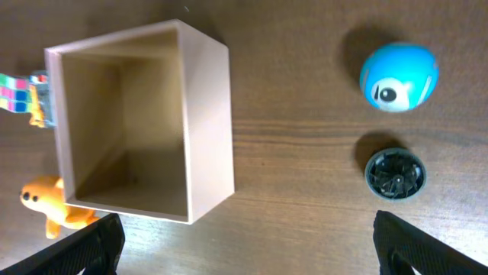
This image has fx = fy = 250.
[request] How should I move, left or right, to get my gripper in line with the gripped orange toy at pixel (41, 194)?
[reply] I'd say left.
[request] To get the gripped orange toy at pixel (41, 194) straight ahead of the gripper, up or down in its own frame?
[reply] Move the gripper down.
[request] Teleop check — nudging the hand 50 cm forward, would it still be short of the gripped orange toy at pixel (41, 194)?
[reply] No
